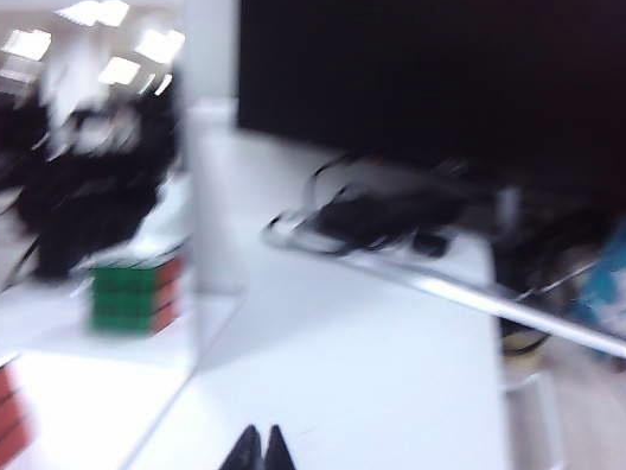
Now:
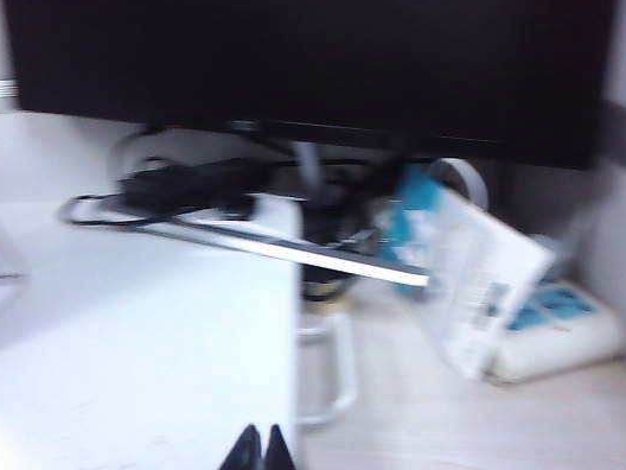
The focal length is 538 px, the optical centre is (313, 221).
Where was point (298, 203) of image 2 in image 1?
[488, 247]
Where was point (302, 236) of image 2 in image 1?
[494, 284]
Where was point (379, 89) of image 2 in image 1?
[604, 148]
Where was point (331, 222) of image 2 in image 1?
[519, 269]
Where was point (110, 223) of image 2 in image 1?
[307, 250]
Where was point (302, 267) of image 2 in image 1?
[496, 317]
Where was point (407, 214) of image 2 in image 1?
[615, 274]
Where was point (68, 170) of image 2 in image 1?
[265, 189]
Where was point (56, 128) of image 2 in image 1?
[263, 149]
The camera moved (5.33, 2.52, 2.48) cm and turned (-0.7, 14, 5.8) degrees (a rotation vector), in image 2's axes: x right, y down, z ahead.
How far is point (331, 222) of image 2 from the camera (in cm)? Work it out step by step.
In image 1: (519, 269)
Lens distortion: small
Corrected for the turn = (519, 269) rotated by (0.7, -14, -5.8) degrees = (382, 246)
Parallax in x = 382 − 331 = 51 px
Pixels from centre = 382 − 313 = 69 px
Depth = (focal length × move right − pixels from centre × move ahead) ÷ parallax = (538 × 5.33 − 69 × 2.48) ÷ 51 = (2867.54 − 171.12) ÷ 51 = 2696.42 ÷ 51 = 52.9 cm
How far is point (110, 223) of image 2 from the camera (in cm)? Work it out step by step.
In image 1: (307, 250)
Lens distortion: small
Corrected for the turn = (307, 250) rotated by (0.7, -14, -5.8) degrees = (176, 252)
Parallax in x = 176 − 110 = 66 px
Pixels from centre = 176 − 313 = -137 px
Depth = (focal length × move right − pixels from centre × move ahead) ÷ parallax = (538 × 5.33 − (-137) × 2.48) ÷ 66 = (2867.54 − (-339.76)) ÷ 66 = 3207.3 ÷ 66 = 48.6 cm
